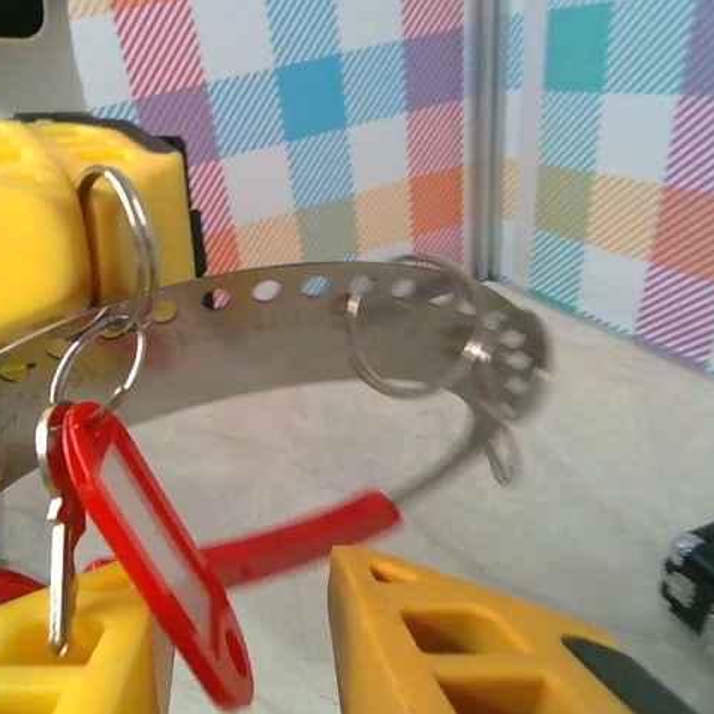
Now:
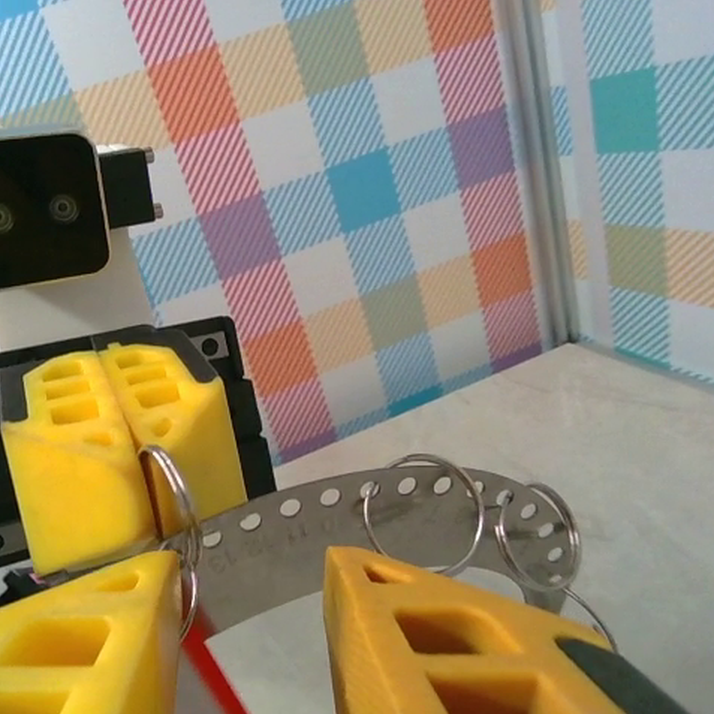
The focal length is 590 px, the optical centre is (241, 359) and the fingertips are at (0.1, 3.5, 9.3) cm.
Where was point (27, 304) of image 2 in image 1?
out of view
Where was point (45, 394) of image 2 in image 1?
out of view
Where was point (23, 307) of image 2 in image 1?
out of view
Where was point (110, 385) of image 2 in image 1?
[37, 141]
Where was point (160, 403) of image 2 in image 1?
[103, 159]
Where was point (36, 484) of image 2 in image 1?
out of view
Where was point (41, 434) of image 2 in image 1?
out of view
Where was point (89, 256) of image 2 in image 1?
[19, 13]
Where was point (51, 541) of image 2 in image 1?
out of view
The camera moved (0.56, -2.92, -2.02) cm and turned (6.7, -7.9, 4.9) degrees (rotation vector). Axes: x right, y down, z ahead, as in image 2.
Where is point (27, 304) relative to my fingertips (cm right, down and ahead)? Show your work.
In image 1: out of view, so can't triangulate
Depth: about 18.6 cm
Right of the camera = (x - centre x) * depth / focal length = (27 - 241) * 18.6 / 590 = -6.7 cm
Down from the camera = (y - centre y) * depth / focal length = (304 - 359) * 18.6 / 590 = -1.7 cm
Offset = (right, down, depth) - fingertips = (-6.7, -1.7, 18.6) - (0.1, 3.5, 9.3) = (-6.8, -5.2, 9.3) cm
Is that point where the fingertips would close? no
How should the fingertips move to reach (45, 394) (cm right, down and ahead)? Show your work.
In image 1: out of view, so can't triangulate
Depth: about 14.0 cm
Right of the camera = (x - centre x) * depth / focal length = (45 - 241) * 14.0 / 590 = -4.7 cm
Down from the camera = (y - centre y) * depth / focal length = (394 - 359) * 14.0 / 590 = 0.8 cm
Offset = (right, down, depth) - fingertips = (-4.7, 0.8, 14.0) - (0.1, 3.5, 9.3) = (-4.8, -2.7, 4.7) cm
Is that point where the fingertips would close? no
